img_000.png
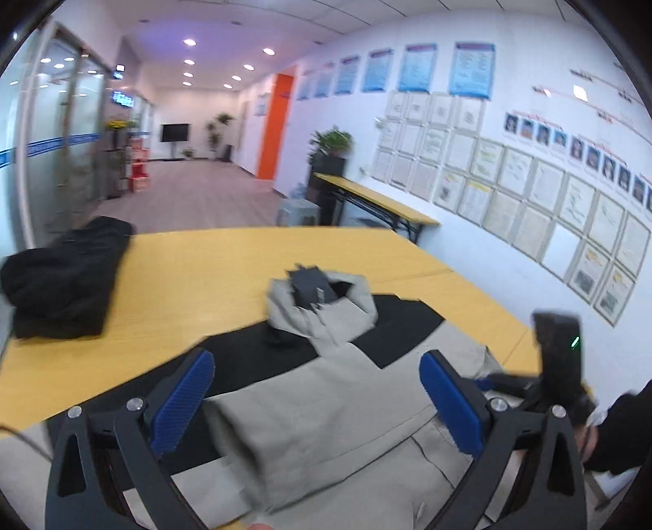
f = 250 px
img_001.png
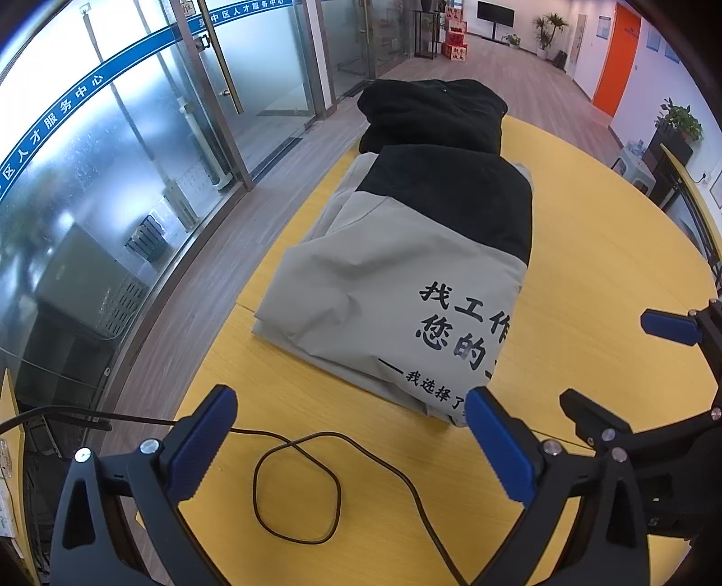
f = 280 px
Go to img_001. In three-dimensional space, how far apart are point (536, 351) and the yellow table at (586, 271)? 0.19 m
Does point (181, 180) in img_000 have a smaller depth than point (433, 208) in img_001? no
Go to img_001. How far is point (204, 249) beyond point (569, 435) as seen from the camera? 1.38 m
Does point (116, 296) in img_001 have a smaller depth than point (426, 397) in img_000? no
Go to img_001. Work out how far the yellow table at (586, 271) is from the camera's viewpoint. 0.33 m
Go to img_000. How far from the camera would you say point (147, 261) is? 0.56 m
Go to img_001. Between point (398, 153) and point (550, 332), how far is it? 0.33 m
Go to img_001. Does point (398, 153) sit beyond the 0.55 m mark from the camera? no
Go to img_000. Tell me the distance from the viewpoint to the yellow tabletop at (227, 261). 0.64 m
